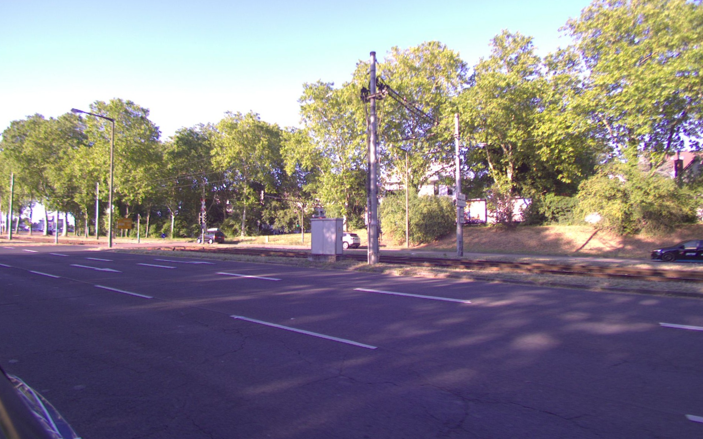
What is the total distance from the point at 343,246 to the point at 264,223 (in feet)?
152

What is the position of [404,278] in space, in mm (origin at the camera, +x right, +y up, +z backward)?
(1740, -1900, -12577)

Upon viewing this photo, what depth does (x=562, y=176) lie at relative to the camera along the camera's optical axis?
3607 cm

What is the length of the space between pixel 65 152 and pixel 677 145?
261ft

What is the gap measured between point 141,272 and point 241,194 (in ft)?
177

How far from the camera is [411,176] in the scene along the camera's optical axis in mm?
43093

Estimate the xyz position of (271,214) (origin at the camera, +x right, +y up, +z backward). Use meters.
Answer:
(-12.75, 0.70, -60.36)

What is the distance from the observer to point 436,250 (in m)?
37.0

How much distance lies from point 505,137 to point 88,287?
119 ft

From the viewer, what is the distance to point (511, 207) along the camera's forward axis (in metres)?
35.3

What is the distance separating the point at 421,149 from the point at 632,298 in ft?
104

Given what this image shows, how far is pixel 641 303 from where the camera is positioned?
8.03 m

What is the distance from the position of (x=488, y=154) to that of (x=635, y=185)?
63.5 ft

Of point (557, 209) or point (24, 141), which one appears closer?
point (557, 209)

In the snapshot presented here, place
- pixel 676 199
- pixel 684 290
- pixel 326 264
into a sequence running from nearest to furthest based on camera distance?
pixel 684 290, pixel 326 264, pixel 676 199

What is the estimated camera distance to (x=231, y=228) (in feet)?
238

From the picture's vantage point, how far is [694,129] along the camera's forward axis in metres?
32.4

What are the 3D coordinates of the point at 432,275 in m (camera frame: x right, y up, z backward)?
(2.62, -1.76, -12.37)

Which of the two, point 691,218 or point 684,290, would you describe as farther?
point 691,218

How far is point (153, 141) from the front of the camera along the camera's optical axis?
57.1 metres

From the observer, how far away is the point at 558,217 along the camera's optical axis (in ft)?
130

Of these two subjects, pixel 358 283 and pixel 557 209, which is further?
pixel 557 209

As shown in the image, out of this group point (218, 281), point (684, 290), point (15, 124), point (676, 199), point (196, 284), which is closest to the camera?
point (684, 290)
